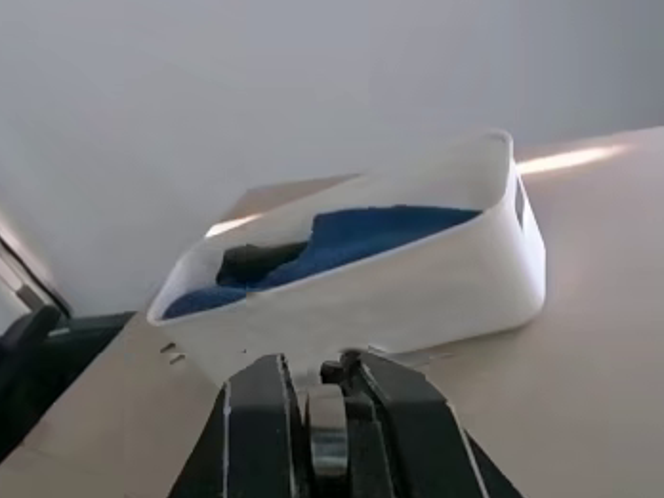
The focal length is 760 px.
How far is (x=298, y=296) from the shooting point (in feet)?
1.495

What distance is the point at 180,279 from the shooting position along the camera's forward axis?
0.565 metres

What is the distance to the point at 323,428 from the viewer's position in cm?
7.2

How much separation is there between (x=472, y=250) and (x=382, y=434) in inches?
13.61

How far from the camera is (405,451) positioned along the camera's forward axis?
0.069 metres

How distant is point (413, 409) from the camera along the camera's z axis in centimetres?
7.6

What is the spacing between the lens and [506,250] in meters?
0.413

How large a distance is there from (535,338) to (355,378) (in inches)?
14.78

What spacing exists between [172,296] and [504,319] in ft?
0.800

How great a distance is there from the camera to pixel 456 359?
0.458 m

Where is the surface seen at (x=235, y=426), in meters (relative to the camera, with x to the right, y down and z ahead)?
(-0.009, 0.017, 0.072)

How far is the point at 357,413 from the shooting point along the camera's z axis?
0.077m

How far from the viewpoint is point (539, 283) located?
1.438 ft

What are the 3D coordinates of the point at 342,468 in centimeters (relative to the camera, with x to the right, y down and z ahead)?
(0.1, 2.0, 6.8)

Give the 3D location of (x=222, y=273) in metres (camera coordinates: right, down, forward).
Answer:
(-0.082, 0.019, 0.557)
